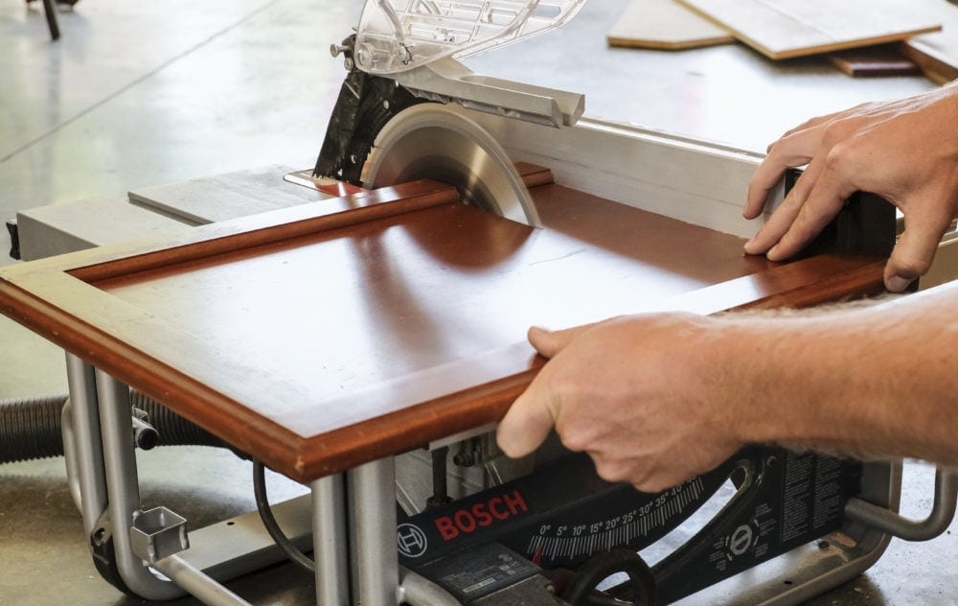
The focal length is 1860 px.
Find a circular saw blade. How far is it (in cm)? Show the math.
Pixel: (448, 160)
Opposite edges: (379, 131), (535, 206)
Size in pixels = sqrt((535 - 379)^2 + (206 - 131)^2) = 173 px
True size ≈ 15.7 cm
Distance from the camera = focal length * true size / size in pixels = 1860 * 15.7 / 173 = 168.8 cm
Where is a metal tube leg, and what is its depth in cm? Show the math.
Pixel: (125, 489)
Opposite edges: (103, 372), (144, 596)
Size in pixels = sqrt((144 - 103)^2 + (596 - 372)^2) = 228 px
True size ≈ 19.3 cm
Distance from the camera = focal length * true size / size in pixels = 1860 * 19.3 / 228 = 157.4 cm
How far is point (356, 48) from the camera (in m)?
1.766
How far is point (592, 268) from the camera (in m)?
1.518
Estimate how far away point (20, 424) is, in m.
1.907
